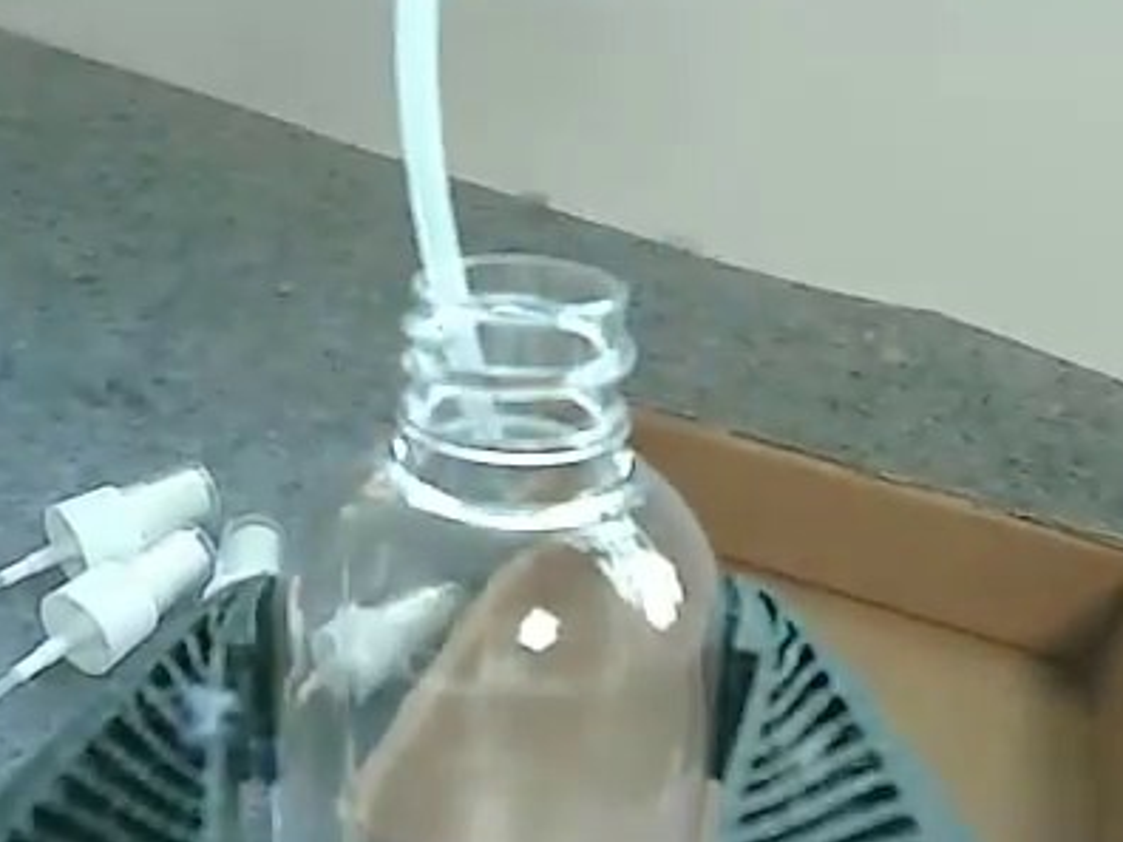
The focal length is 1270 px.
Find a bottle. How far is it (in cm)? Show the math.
Position in the image: (503, 653)
Edge pixels: (284, 649), (715, 664)
Size in pixels = √((715 - 284)² + (664 - 649)²) = 431 px
True size ≈ 3.8 cm
Depth = focal length × true size / size in pixels = 1270 × 3.8 / 431 = 11.2 cm
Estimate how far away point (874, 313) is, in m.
0.48
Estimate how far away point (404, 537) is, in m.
0.11
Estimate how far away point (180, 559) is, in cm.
32.5
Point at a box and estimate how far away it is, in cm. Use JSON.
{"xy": [1019, 647], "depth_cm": 33.9}
